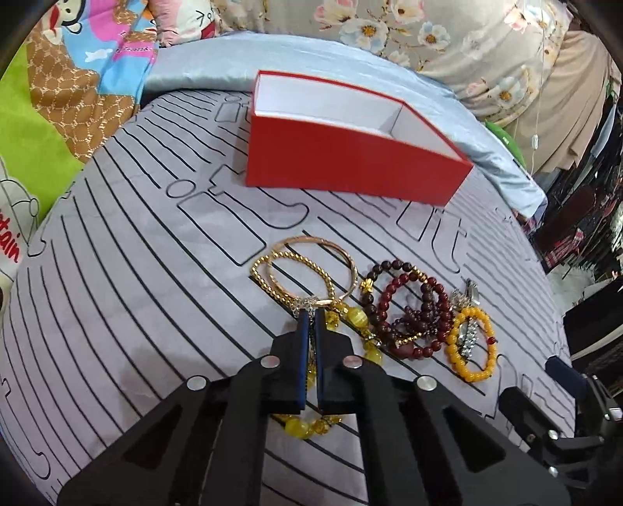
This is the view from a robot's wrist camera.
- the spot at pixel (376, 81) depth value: 50 centimetres.
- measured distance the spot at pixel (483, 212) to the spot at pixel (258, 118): 33 centimetres.
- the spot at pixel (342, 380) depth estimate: 7 centimetres.
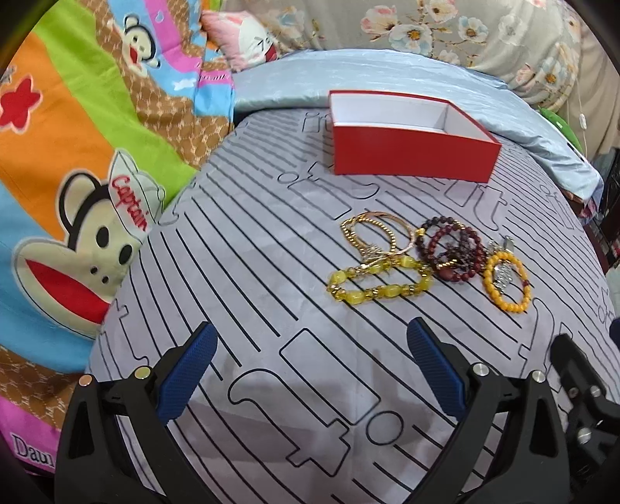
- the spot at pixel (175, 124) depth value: 37 centimetres.
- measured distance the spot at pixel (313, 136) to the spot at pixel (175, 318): 33 centimetres.
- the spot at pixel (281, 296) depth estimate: 19 centimetres.
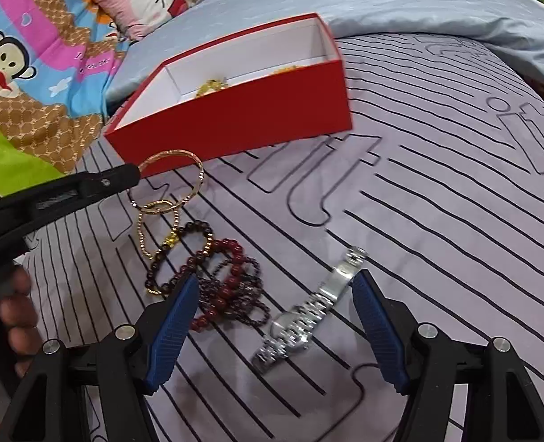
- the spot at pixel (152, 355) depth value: 7 centimetres.
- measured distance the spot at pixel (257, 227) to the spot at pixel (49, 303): 25 centimetres.
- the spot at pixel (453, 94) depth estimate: 21 centimetres.
